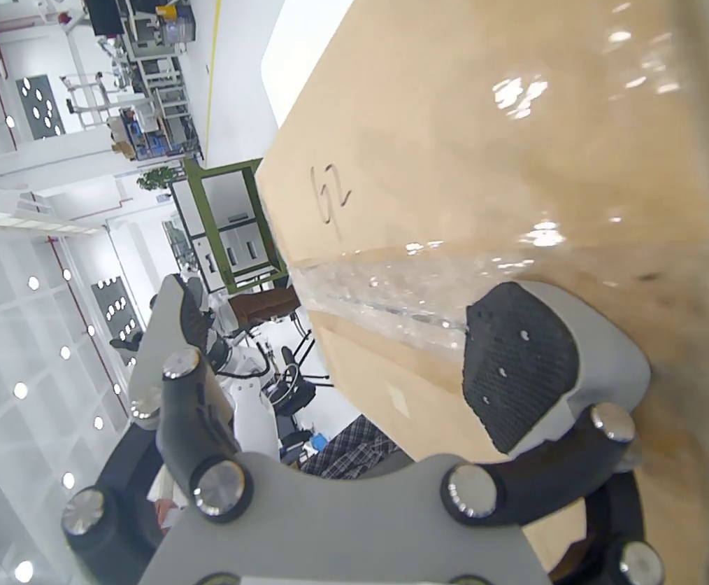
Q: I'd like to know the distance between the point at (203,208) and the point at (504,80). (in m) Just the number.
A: 1.717
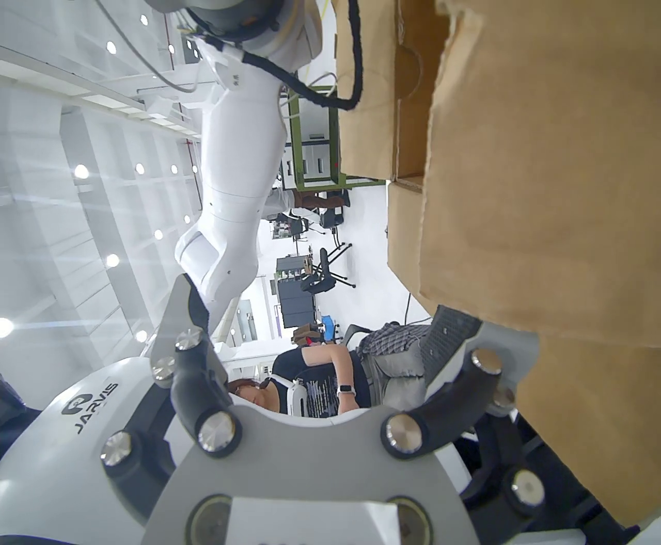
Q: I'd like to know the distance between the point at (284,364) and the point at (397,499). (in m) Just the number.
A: 1.182
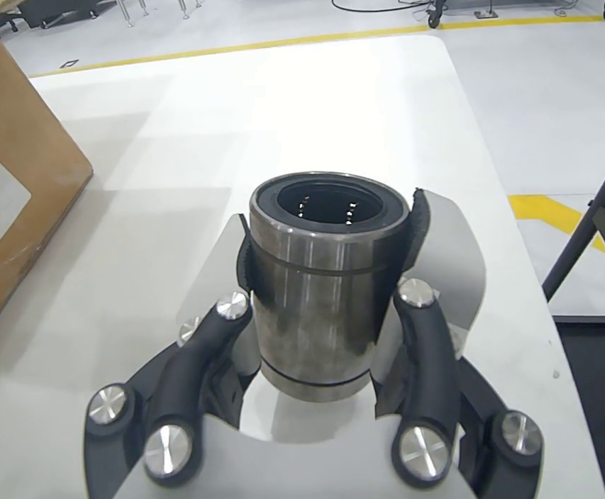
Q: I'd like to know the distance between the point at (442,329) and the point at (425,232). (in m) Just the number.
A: 0.029
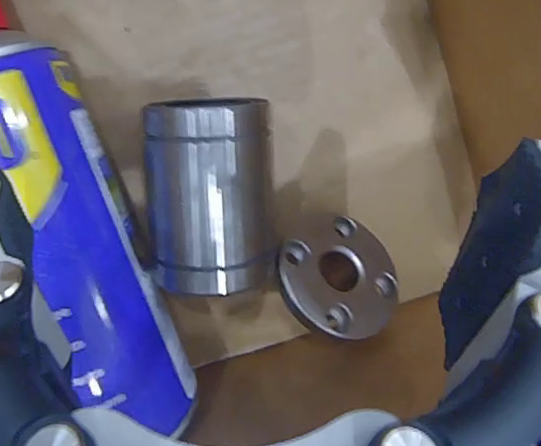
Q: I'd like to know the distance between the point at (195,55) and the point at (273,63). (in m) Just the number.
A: 0.034
